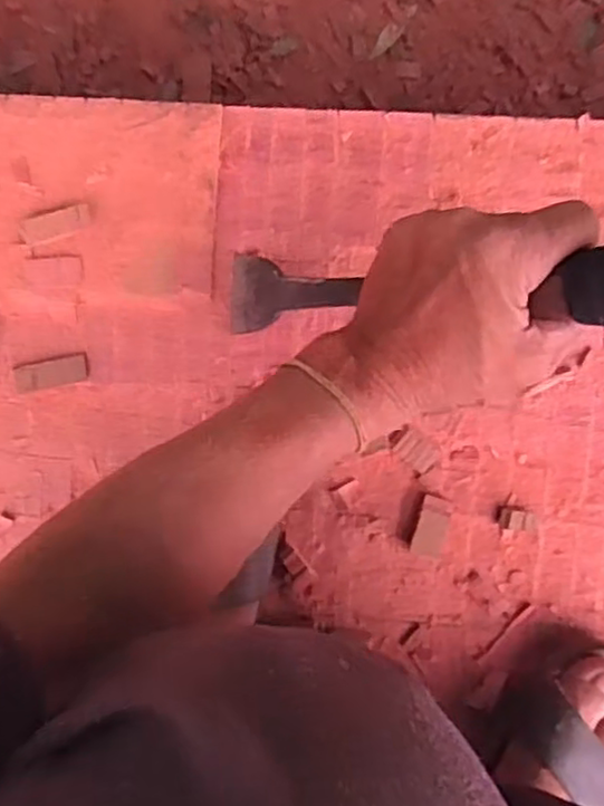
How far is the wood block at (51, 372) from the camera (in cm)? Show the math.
Edge pixels: (14, 380), (88, 364)
True size ≈ 5.2 cm
Size in the image = √((88 - 14)² + (380 - 364)²) = 76 px
Focal length ≈ 750 px
Depth = focal length · true size / size in the image = 750 · 5.2 / 76 = 51.3 cm
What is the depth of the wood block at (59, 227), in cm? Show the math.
Edge pixels: (19, 234), (90, 214)
True size ≈ 4.8 cm
Size in the image = √((90 - 19)² + (234 - 214)²) = 74 px
Depth = focal length · true size / size in the image = 750 · 4.8 / 74 = 48.6 cm
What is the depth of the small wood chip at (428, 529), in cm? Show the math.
Edge pixels: (440, 497), (423, 556)
True size ≈ 4.1 cm
Size in the image = √((440 - 423)² + (556 - 497)²) = 61 px
Depth = focal length · true size / size in the image = 750 · 4.1 / 61 = 50.4 cm
